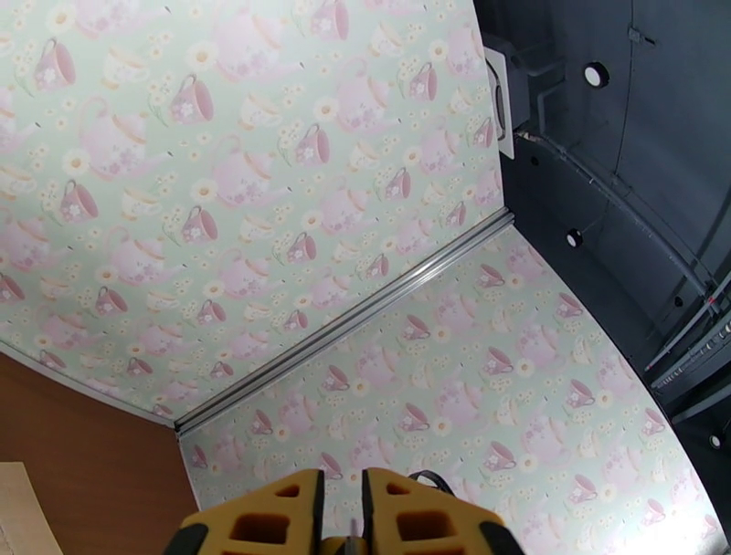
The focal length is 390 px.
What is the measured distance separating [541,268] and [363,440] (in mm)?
533

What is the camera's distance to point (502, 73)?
7.439 feet

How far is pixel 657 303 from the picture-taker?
261.9 centimetres

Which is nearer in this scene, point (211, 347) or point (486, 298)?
point (211, 347)

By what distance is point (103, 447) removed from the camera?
0.541 m

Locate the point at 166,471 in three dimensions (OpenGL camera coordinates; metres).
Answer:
(-0.376, -0.386, -0.668)

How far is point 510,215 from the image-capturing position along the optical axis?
0.846 m

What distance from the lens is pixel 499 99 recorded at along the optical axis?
246.7 centimetres

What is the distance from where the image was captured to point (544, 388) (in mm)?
656

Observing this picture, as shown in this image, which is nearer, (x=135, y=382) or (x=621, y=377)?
(x=621, y=377)

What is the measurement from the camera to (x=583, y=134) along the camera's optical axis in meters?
2.780

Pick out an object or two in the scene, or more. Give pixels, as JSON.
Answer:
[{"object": "box", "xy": [14, 510]}]

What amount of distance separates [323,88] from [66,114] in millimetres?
338

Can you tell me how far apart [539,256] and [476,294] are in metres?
0.179

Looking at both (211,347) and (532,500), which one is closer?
(532,500)

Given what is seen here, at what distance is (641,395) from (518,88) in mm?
2553

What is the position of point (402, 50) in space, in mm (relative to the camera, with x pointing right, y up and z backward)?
(81, 340, -472)

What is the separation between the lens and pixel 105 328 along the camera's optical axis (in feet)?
1.832
